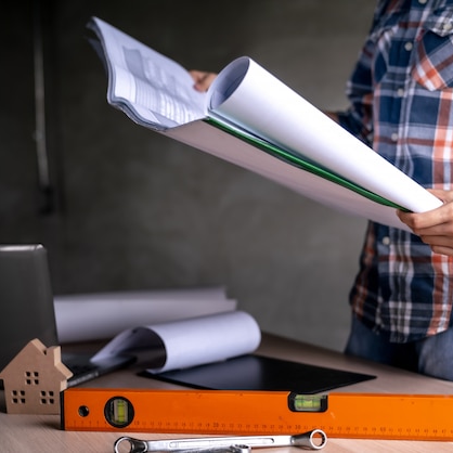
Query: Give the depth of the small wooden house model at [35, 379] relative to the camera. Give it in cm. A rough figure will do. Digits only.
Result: 117
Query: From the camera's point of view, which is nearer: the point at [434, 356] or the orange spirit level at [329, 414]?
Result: orange spirit level at [329, 414]
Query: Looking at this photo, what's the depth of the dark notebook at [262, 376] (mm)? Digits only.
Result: 1337
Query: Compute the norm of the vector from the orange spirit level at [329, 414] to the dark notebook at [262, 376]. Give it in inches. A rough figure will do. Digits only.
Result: 10
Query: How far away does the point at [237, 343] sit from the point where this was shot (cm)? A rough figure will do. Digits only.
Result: 144
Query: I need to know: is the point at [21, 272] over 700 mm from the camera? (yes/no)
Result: Yes.
